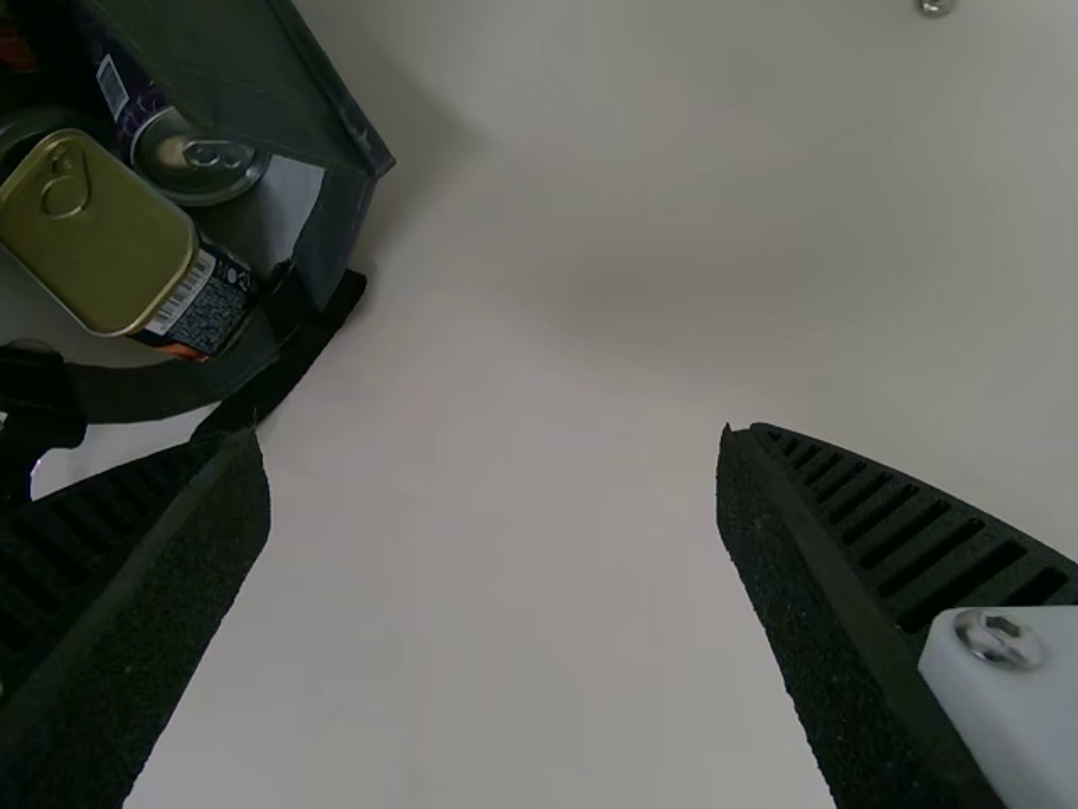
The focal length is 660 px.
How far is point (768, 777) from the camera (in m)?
0.213
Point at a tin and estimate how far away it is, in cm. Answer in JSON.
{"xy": [100, 233], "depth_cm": 25.4}
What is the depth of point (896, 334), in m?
0.231
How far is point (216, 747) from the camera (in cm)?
25.2
